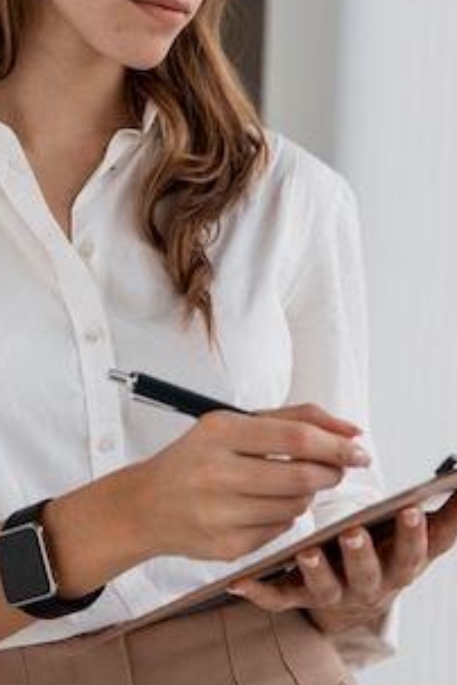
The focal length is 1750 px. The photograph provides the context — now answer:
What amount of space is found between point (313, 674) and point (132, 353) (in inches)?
13.1

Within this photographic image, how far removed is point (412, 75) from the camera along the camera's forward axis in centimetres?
338

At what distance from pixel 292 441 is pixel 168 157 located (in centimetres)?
54

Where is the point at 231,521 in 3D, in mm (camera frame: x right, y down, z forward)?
(2, 122, 1204)

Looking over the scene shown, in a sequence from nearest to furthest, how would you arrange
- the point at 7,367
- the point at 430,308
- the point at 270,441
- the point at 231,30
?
1. the point at 270,441
2. the point at 7,367
3. the point at 430,308
4. the point at 231,30

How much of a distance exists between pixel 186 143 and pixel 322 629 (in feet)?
1.57

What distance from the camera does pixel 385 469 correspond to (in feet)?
11.8

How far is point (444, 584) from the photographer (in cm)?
305

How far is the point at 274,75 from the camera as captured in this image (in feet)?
13.7

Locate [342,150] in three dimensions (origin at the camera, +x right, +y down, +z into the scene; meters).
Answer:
(0.27, -0.45, 4.11)

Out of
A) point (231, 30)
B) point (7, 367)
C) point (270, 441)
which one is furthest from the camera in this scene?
point (231, 30)

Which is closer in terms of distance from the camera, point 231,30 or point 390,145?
point 390,145

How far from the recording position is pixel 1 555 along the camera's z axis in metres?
1.32

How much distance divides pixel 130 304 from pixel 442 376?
1.58m

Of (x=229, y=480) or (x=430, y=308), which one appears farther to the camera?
(x=430, y=308)

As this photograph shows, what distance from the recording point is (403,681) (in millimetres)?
3417

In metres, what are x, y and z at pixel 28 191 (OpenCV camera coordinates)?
(-0.18, -0.14, 1.57)

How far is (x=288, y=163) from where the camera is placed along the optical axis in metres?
1.74

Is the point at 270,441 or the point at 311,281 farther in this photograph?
the point at 311,281

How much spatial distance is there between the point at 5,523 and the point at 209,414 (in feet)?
0.72

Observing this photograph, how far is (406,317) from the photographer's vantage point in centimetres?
339

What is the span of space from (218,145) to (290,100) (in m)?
2.54

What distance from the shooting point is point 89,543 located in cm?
130
